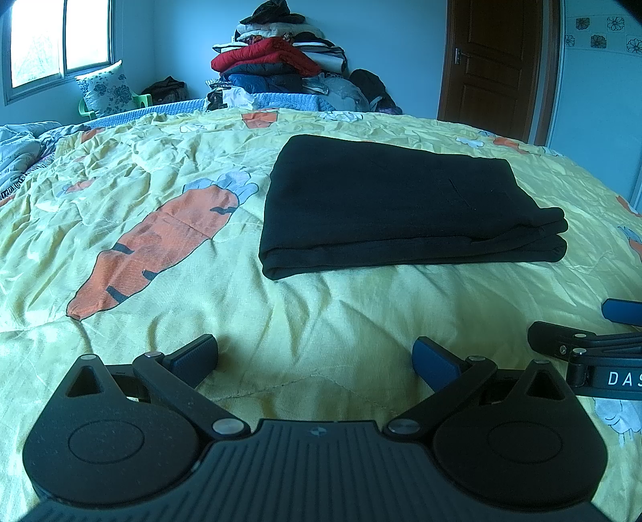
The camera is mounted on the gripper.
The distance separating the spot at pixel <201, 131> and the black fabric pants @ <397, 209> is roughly 0.46 m.
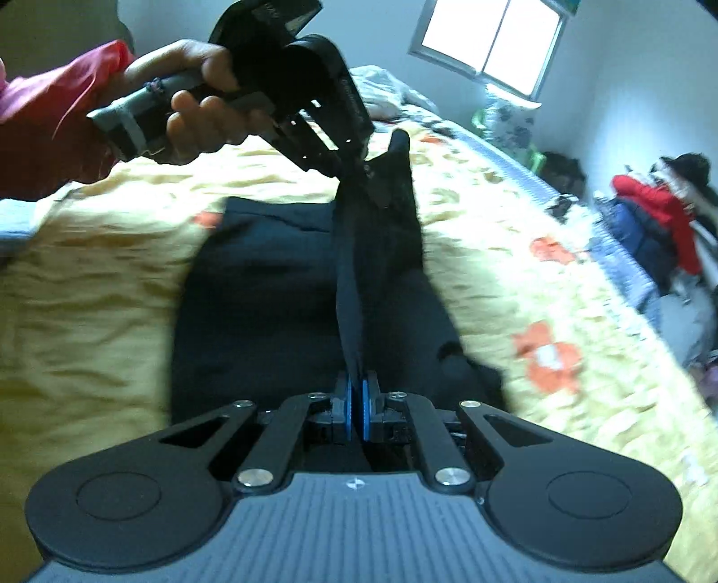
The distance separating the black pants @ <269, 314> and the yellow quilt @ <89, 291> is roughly 0.13 m.
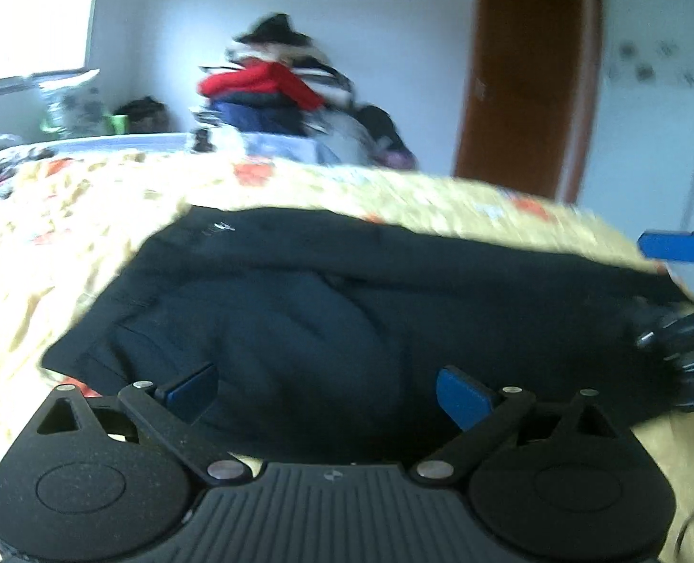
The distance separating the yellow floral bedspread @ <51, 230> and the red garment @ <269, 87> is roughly 1.56 m.
